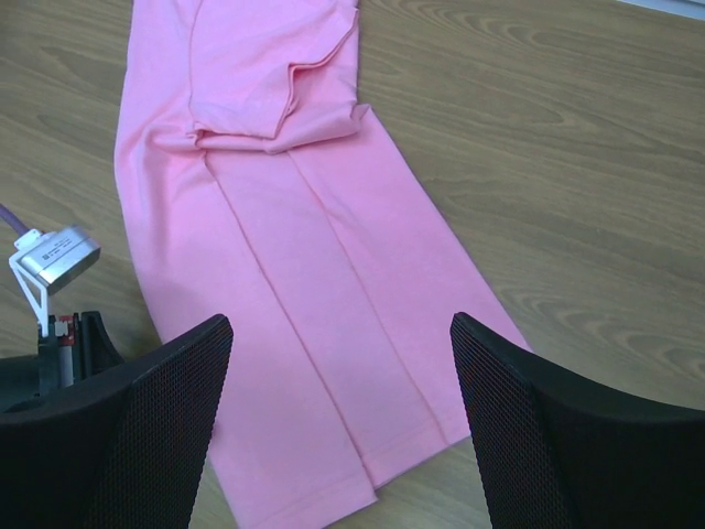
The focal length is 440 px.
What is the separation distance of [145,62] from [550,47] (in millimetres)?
393

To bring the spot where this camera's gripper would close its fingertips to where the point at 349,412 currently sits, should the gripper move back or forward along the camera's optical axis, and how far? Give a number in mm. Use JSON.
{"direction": "forward", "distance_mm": 182}

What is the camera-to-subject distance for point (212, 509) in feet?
1.068

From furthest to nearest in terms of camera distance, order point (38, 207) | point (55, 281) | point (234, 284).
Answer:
point (38, 207)
point (234, 284)
point (55, 281)

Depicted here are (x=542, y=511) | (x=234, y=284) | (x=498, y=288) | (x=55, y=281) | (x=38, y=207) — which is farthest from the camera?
(x=38, y=207)

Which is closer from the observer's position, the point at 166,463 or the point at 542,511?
the point at 542,511

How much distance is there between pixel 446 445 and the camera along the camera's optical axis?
316 mm

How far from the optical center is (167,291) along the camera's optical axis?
37.4cm

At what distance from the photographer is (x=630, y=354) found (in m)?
0.317

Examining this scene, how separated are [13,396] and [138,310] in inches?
4.93

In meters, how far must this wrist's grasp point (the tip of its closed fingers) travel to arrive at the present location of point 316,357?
0.204

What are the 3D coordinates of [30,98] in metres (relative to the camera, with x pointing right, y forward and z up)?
(-0.341, 0.452, 0.178)

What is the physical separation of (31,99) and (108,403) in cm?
51.6

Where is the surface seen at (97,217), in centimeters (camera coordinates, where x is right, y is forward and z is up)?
(-24.1, 40.4, 4.7)

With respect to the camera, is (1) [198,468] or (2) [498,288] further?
(2) [498,288]

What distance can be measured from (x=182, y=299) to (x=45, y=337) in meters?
0.115

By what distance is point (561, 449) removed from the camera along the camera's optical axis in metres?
0.071

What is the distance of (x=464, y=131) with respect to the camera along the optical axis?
1.247 feet

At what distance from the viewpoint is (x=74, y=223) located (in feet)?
1.332

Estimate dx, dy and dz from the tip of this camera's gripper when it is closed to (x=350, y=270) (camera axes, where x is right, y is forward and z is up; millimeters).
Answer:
(2, 209, 17)

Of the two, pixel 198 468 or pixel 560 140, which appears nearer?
pixel 198 468

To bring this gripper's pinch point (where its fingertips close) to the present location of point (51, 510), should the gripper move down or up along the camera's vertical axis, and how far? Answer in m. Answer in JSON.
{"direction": "down", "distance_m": 0.018}

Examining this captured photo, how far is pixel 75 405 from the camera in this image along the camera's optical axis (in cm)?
7.6

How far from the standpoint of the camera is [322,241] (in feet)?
1.204

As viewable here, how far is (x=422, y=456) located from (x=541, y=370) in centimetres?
25.1

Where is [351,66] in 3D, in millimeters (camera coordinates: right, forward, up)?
(-3, 407, 189)

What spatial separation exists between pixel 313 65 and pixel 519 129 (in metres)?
0.196
